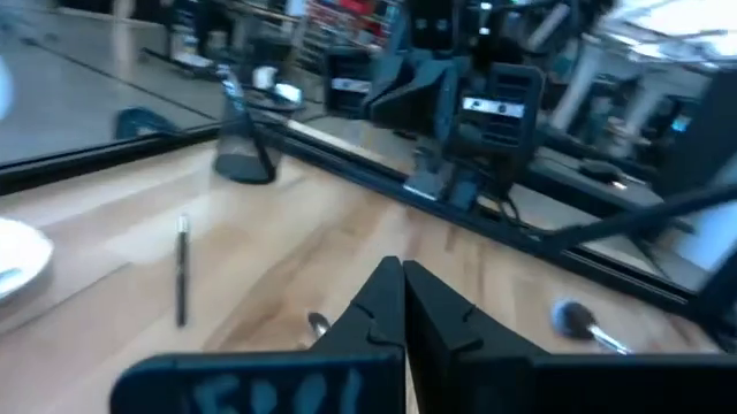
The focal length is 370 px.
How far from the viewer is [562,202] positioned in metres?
0.798

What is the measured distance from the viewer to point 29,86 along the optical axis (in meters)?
2.514

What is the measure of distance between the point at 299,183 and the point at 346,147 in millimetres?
174

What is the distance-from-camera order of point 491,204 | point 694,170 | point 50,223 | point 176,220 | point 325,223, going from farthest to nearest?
1. point 694,170
2. point 491,204
3. point 325,223
4. point 176,220
5. point 50,223

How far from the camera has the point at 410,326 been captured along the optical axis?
87mm

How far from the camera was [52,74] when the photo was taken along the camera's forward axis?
283.8cm

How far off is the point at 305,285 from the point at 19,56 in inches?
154.91

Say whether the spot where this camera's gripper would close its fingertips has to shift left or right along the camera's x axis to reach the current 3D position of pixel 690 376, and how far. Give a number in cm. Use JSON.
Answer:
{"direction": "right", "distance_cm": 2.2}

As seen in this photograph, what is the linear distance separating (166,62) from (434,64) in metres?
4.554

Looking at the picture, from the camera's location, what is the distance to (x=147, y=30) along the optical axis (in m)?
4.251

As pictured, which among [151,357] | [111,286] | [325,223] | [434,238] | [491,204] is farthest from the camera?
[491,204]

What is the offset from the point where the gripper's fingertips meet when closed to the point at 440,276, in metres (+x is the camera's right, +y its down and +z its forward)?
(0.064, 0.052, 0.293)

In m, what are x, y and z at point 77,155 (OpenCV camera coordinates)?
(-0.284, -0.053, 0.355)

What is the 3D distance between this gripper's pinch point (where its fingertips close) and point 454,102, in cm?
19.1

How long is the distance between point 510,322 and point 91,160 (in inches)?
17.57

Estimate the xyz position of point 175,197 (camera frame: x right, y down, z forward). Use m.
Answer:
(-0.199, -0.013, 0.377)

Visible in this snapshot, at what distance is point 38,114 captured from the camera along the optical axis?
2220 millimetres

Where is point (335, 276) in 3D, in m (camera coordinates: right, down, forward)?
(-0.033, 0.061, 0.345)

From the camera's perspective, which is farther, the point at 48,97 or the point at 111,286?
the point at 48,97

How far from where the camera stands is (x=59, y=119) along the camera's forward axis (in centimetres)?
224.9

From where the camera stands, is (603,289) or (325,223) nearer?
(325,223)

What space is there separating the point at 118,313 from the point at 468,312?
0.252m

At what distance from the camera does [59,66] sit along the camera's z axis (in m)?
3.030

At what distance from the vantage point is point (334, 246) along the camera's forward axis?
389mm

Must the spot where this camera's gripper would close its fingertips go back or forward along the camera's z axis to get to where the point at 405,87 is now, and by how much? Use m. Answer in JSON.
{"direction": "forward", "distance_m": 0.149}

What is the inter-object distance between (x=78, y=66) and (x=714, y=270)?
4217 millimetres

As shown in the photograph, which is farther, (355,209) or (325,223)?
(355,209)
